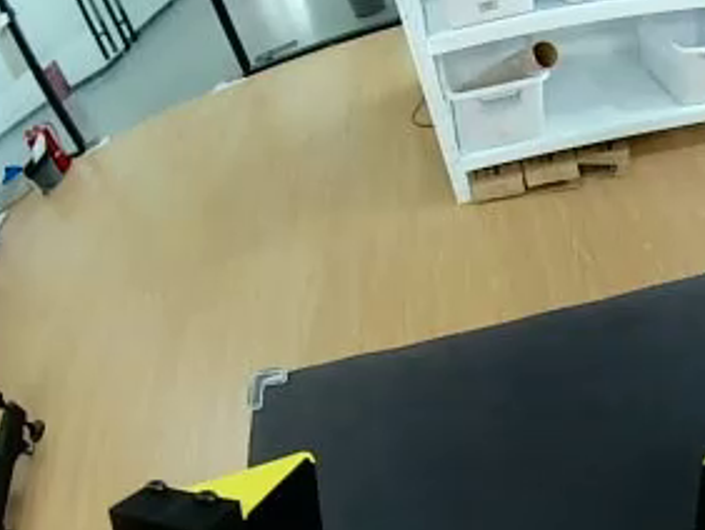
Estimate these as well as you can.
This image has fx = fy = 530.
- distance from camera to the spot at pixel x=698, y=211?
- approximately 4.1 ft
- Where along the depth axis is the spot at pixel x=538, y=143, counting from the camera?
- approximately 4.8 ft
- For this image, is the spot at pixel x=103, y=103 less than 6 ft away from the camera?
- nope
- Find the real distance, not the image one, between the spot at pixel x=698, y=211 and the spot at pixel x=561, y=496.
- approximately 4.3 ft
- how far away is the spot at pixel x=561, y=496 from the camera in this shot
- approximately 1.0 ft
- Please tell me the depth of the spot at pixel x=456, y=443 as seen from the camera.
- approximately 1.2 ft
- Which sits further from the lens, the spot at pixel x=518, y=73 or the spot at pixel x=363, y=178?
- the spot at pixel x=363, y=178
